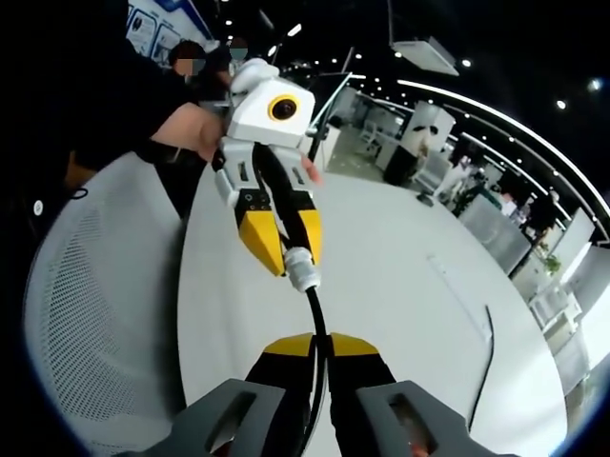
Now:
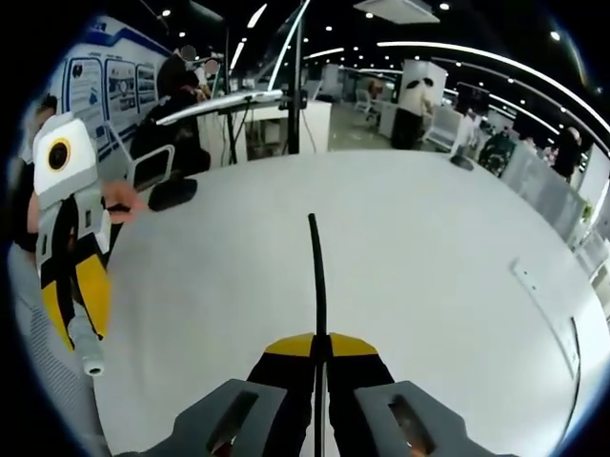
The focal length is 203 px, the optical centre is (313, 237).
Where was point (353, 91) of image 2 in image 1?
[362, 119]
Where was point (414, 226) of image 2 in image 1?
[371, 221]
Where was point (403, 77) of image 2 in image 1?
[413, 117]
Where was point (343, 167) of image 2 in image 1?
[341, 184]
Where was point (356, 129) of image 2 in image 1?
[356, 155]
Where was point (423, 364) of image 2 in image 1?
[364, 264]
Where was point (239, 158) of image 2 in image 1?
hidden
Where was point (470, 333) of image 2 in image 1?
[390, 266]
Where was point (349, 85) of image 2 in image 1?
[361, 111]
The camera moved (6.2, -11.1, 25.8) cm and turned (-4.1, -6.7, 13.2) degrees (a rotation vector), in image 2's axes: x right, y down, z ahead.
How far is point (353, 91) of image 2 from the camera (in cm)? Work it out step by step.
Match in image 1: (362, 119)
Lens distortion: too large to triangulate
Depth by eye: about 427.3 cm
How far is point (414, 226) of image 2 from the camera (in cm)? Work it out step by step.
Match in image 1: (371, 221)
Lens distortion: too large to triangulate
Depth by eye: about 26.7 cm
